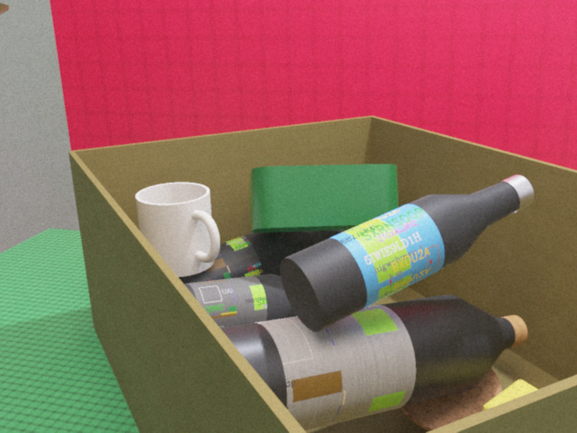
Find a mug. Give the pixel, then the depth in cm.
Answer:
[179,225], 70.0 cm

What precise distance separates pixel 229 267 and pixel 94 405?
20.9 centimetres

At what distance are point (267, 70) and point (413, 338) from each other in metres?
0.65

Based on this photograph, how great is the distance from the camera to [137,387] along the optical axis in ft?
1.89

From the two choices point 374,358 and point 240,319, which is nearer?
point 374,358

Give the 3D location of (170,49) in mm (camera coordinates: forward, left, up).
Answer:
(1109, 197, 280)

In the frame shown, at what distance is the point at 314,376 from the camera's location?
0.48m

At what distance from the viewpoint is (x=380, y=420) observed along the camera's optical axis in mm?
607

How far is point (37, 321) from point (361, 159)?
1.541ft

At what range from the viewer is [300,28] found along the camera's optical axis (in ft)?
3.38

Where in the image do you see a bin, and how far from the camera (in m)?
[320, 196], 0.697 m

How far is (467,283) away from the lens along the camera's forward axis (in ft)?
2.50

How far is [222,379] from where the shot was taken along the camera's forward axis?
0.33 metres

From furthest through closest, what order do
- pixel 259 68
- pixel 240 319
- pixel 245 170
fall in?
pixel 259 68, pixel 245 170, pixel 240 319

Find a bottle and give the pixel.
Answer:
(393, 251)

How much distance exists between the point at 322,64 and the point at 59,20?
1.563ft

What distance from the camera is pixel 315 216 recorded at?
27.36 inches

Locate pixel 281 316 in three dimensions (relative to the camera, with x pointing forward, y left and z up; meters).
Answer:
(0.706, 0.008, -0.108)

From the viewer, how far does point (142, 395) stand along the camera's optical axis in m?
0.56
